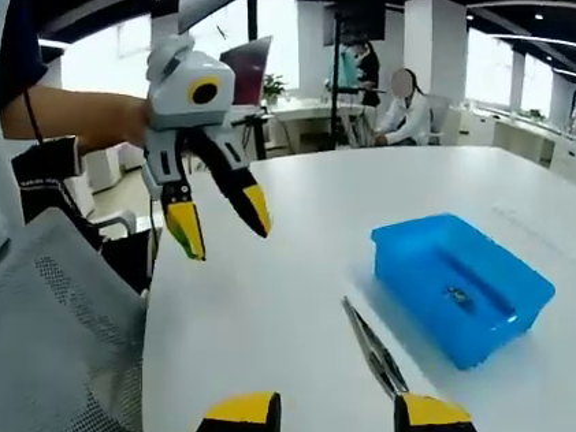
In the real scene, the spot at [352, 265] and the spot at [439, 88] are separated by four hundred thirty-six centimetres, point to point.
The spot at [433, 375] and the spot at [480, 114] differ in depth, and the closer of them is the spot at [433, 375].
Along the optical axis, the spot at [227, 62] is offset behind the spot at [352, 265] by fifty-nine centimetres.
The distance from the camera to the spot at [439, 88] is three hundred fifty-eight centimetres.
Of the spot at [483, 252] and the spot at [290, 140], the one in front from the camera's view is the spot at [483, 252].
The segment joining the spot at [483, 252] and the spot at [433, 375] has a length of sixteen centimetres.
